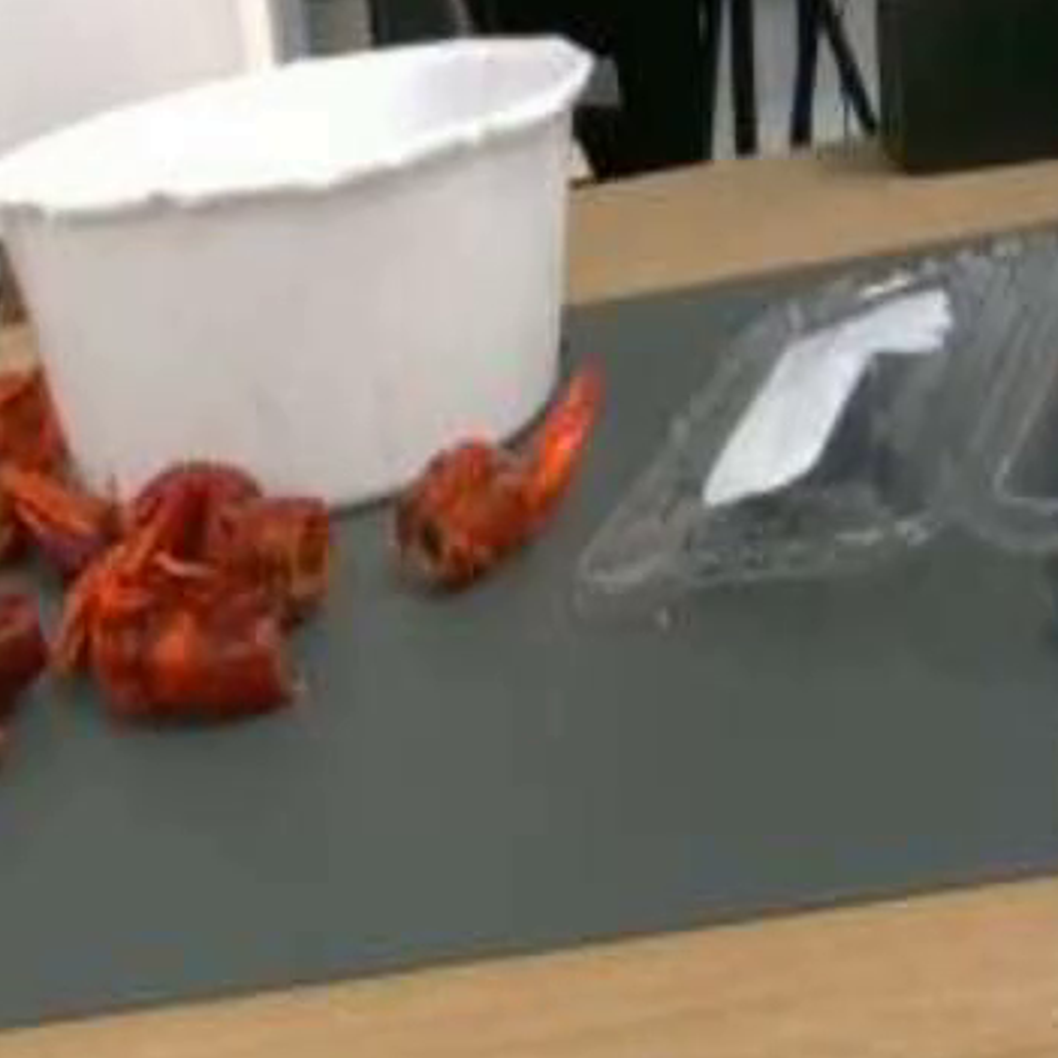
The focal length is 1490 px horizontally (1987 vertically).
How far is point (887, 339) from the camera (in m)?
0.44
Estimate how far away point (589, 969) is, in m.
0.28
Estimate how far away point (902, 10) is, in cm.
71.7
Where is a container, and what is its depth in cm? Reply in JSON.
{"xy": [284, 269], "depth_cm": 45.2}
